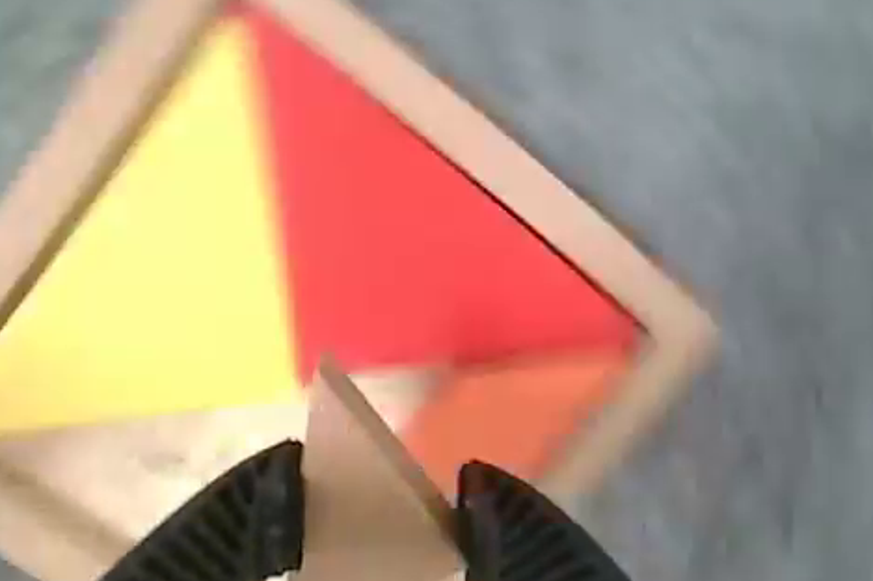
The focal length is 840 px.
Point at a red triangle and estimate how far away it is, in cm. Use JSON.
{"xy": [414, 270], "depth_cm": 16.3}
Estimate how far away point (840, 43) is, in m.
0.174
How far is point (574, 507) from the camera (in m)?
0.185
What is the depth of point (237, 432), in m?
0.171
